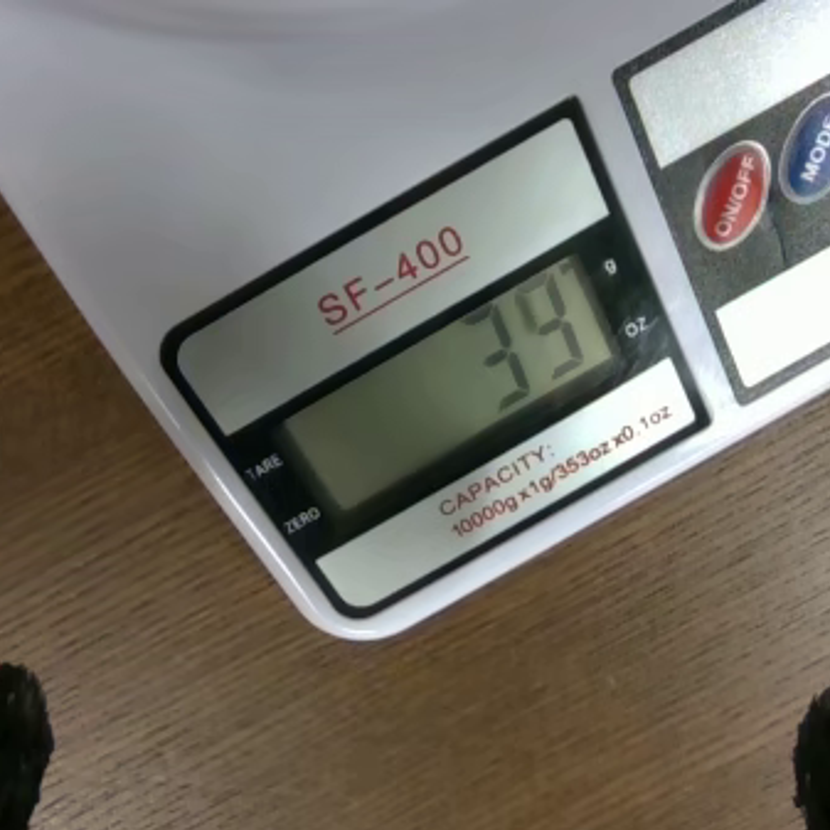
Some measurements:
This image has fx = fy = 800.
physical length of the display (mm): 50
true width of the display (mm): 17
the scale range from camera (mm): 114
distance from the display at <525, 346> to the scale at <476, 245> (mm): 17
